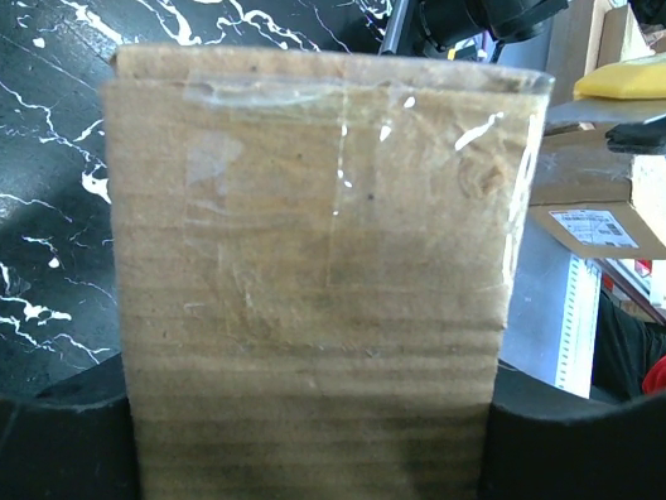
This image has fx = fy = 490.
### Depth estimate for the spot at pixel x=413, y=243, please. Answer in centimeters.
Around 7cm.

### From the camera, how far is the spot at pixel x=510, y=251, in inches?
Around 3in.

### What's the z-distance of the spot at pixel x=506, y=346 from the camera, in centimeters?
Maybe 64cm.

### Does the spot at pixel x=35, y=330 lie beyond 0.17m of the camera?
Yes

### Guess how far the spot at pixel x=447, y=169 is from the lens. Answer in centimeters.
I'd say 6cm.

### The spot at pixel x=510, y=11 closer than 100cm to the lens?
Yes

